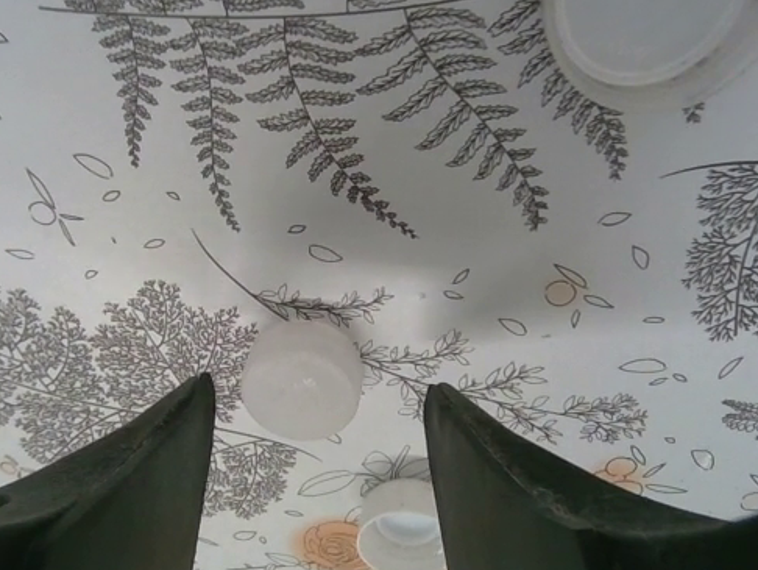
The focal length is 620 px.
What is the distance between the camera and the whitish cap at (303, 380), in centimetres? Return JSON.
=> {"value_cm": 15.5}
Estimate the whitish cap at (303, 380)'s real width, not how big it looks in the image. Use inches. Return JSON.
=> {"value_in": 1.2}
